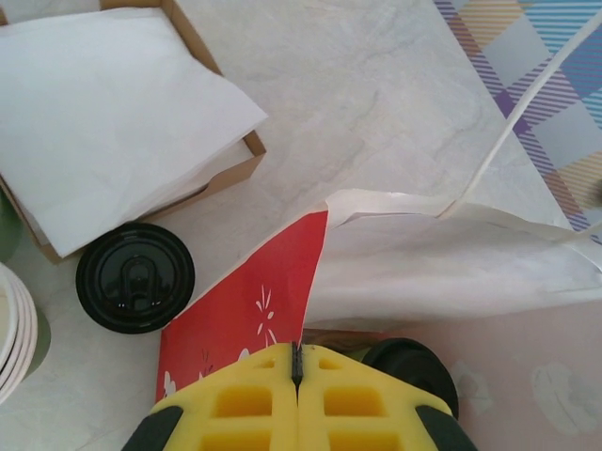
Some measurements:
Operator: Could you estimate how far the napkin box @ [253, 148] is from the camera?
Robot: I'd say 375 millimetres.
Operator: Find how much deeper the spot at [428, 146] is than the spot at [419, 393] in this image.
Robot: 467 millimetres farther.
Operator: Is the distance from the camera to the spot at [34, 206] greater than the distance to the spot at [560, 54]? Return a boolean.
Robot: false
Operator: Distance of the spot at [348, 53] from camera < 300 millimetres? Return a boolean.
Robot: false
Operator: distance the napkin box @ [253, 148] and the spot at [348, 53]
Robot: Looks like 260 millimetres.
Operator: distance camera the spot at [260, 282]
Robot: Somewhere near 135 millimetres.
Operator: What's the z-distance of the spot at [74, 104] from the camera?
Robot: It's 317 millimetres away.
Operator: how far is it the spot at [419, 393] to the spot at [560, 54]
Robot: Looks like 725 millimetres.
